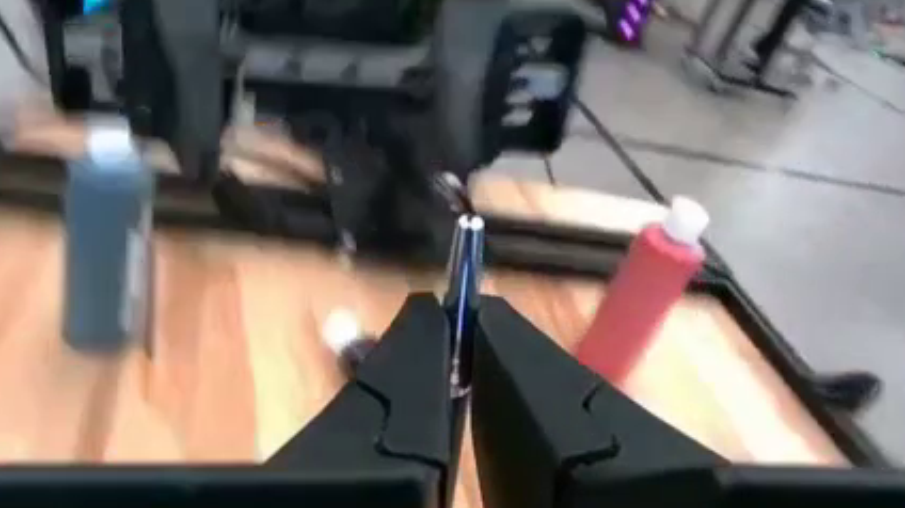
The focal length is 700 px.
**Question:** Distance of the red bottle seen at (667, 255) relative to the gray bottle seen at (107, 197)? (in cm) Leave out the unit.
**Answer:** 38.2

